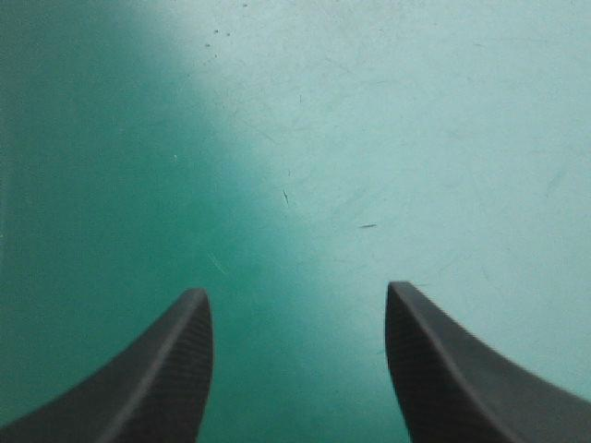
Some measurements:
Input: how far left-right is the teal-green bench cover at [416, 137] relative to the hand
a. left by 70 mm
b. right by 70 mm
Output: b
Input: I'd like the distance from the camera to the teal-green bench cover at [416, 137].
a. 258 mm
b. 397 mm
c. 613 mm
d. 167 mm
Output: a
